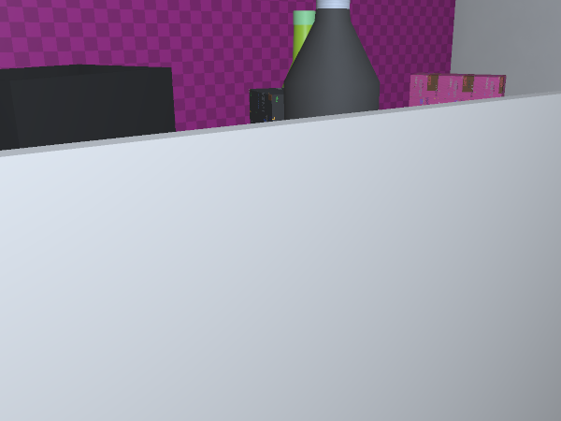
### the depth at the spot at pixel (135,121), in cm? Roughly is fine. Answer in a sentence.
The depth is 92 centimeters.

### How far does the camera sit from the spot at pixel (140,64), in cm? Roughly is fine. Tell me briefly.
146 centimeters from the camera.

### Range to the spot at pixel (467,102), in cm? Roughly is fine. Tell me briefly.
58 centimeters or so.

### Where along the depth axis is the spot at pixel (334,110), counting from the camera, in cm? Roughly is fine. Answer in a sentence.
The camera is 52 centimeters from the spot at pixel (334,110).

### What's the distance from my viewpoint to the spot at pixel (438,65), in cm? Roughly is fine. Tell me briefly.
About 207 centimeters from the camera.

